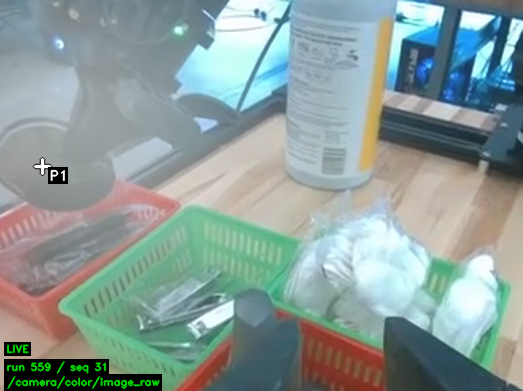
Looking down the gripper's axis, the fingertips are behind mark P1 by 29 cm.
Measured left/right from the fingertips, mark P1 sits 21 cm left.
